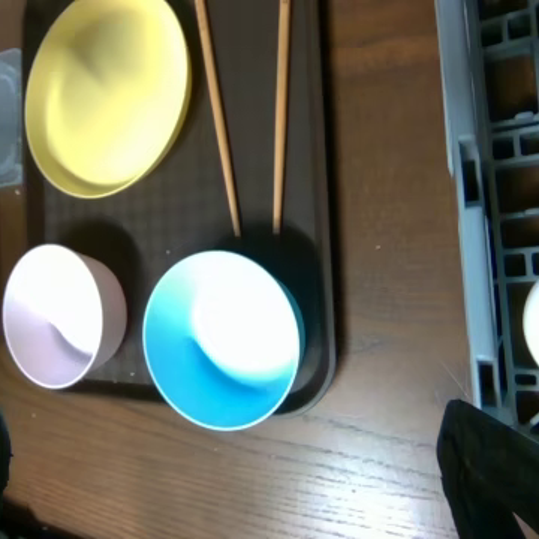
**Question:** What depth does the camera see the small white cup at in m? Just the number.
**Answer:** 0.45

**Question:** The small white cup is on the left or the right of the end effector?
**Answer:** left

